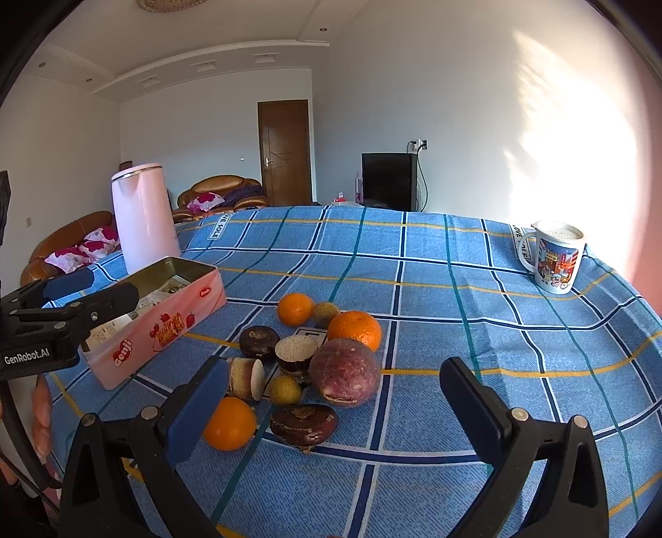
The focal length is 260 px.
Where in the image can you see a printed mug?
[557,258]

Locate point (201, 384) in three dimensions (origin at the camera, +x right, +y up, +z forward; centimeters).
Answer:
(-4.8, -3.6, 7.8)

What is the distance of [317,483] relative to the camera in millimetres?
117

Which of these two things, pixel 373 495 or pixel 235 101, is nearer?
pixel 373 495

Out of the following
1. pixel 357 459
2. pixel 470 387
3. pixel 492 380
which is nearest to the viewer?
pixel 470 387

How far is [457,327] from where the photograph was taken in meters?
0.24

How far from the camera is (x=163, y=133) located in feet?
9.71

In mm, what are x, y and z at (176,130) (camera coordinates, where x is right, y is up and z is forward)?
(-2612, 2557, 3040)

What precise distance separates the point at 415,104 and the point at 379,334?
74.40 inches

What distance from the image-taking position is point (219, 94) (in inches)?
119.50

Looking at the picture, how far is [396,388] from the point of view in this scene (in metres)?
0.18

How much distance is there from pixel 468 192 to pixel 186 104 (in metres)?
4.39

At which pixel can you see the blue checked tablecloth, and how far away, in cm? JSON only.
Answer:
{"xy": [455, 289], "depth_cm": 31.0}

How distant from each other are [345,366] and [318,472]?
72 millimetres

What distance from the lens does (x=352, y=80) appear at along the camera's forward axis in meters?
2.16

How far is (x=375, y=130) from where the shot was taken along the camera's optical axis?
2048 millimetres

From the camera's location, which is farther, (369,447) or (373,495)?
(369,447)

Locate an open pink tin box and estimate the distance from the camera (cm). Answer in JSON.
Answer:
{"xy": [166, 323], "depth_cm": 22.6}

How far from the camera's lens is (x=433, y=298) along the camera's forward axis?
0.30 metres

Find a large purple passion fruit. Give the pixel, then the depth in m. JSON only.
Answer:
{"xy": [344, 371], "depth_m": 0.153}

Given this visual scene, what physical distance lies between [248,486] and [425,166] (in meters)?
1.86
